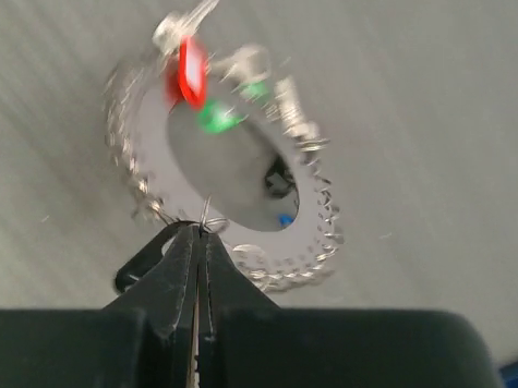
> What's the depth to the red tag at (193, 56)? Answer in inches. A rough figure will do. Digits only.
9
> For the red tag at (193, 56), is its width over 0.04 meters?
No.
